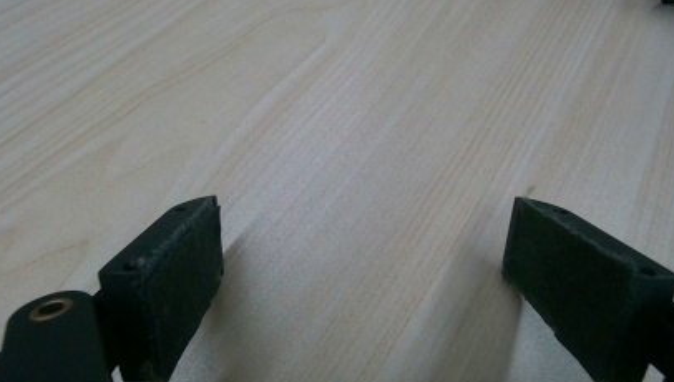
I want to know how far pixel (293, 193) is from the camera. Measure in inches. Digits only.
4.5

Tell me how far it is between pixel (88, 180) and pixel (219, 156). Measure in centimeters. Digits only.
4.2

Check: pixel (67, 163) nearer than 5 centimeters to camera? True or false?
false

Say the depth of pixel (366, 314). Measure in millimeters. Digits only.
96

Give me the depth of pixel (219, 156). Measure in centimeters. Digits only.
12.0

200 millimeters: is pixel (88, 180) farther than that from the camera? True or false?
false

